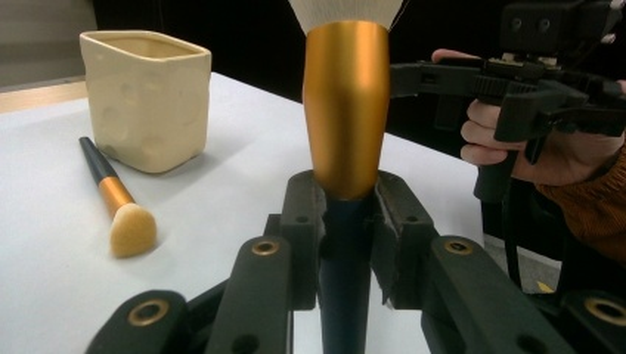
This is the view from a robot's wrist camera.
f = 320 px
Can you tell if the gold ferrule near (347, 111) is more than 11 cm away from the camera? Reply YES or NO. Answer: NO.
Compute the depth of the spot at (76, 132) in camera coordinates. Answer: 33.0 cm.
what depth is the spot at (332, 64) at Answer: 7.0 cm.
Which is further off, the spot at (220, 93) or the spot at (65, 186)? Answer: The spot at (220, 93).
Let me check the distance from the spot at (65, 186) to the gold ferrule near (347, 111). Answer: 28.2 cm.
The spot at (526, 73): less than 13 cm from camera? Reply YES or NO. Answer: NO.
